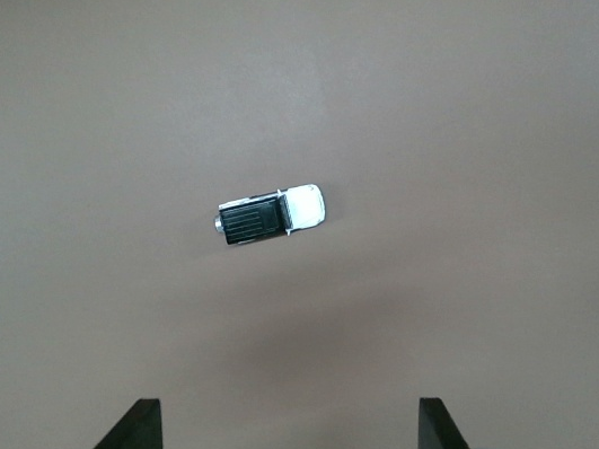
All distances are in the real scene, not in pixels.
The Euclidean distance from the point at x=266, y=422 to the point at x=396, y=61 measures 50 centimeters.
The point at x=266, y=422 is at a depth of 59 centimeters.
The vector from the point at x=300, y=103 to the point at x=562, y=121 has a length of 33 centimeters.
Seen from the camera, the point at x=355, y=234 lies at a depth of 56 centimeters.
The depth of the point at x=266, y=402 is 59 centimeters.
